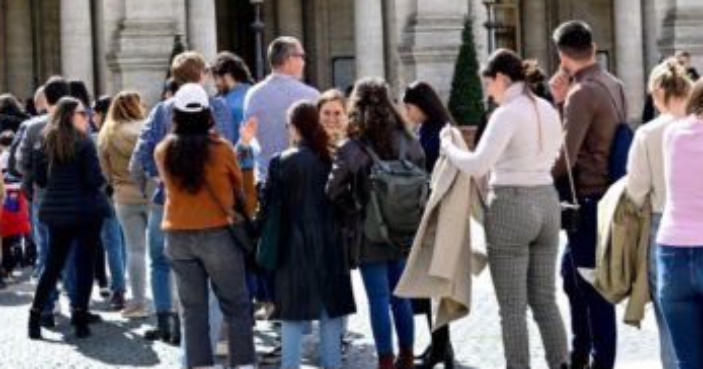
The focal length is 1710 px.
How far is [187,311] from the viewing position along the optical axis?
35.1 ft

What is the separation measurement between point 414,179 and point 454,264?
953 millimetres

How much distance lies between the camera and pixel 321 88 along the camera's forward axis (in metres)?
37.5

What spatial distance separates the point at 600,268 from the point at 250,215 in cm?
273

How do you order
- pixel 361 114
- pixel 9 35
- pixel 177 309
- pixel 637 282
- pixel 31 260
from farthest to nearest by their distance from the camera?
1. pixel 9 35
2. pixel 31 260
3. pixel 177 309
4. pixel 361 114
5. pixel 637 282

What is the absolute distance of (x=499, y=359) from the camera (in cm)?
1193

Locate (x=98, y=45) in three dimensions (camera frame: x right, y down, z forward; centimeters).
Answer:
(-479, -263, 3243)

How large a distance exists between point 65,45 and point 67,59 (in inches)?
10.6

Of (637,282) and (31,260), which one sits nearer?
(637,282)

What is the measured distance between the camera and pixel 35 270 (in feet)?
56.7

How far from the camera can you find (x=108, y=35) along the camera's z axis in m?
32.0

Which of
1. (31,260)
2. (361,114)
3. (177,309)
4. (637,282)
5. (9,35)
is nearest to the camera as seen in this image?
(637,282)

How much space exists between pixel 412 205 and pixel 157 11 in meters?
22.1

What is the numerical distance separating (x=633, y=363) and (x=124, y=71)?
21.4 m

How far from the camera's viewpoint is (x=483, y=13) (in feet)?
116

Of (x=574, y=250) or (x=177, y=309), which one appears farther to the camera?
(x=177, y=309)

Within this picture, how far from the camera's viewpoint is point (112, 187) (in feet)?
45.4

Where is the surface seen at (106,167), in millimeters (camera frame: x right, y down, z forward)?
(-1968, -139, 13796)

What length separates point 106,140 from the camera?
45.0 ft

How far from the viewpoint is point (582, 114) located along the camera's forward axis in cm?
999

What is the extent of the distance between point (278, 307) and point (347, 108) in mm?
1366

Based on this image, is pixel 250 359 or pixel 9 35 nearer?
pixel 250 359

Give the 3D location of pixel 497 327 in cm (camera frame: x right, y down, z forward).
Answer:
(114, 112, 1342)
